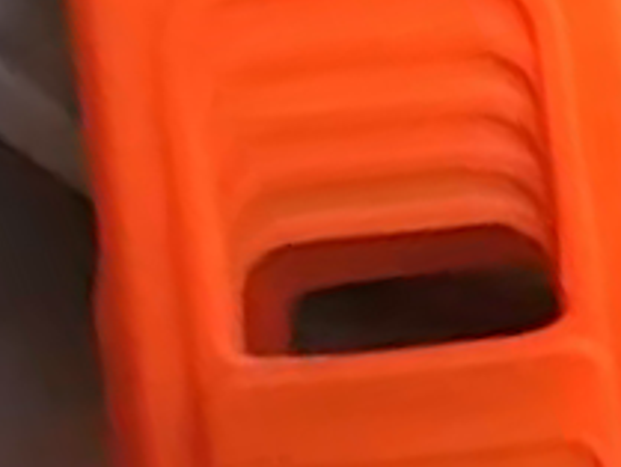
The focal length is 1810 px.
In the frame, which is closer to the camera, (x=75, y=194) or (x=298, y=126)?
(x=298, y=126)

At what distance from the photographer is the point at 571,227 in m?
0.93

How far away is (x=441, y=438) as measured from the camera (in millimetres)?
985

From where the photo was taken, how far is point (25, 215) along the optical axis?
5.004ft

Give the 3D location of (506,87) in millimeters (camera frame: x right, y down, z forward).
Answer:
(96, -72, 885)

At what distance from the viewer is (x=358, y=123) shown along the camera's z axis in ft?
2.94

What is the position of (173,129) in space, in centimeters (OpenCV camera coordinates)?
(-6.6, -5.1, 89.8)

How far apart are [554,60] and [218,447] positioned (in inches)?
11.38

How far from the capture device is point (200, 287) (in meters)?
0.94

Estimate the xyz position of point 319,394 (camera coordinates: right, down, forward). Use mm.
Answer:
(5, 85, 971)

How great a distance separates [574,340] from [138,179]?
0.794ft

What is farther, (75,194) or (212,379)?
(75,194)

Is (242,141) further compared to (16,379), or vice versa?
(16,379)

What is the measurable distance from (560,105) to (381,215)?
115 millimetres

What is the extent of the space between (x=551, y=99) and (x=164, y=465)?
305mm

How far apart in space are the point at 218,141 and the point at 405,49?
0.339 feet

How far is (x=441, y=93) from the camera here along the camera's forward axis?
0.89m

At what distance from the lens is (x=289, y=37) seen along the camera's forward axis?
0.88 m

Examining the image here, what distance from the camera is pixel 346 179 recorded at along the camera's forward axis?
0.92 meters

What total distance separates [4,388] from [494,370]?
71.8 cm

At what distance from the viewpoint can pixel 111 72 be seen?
0.89 metres
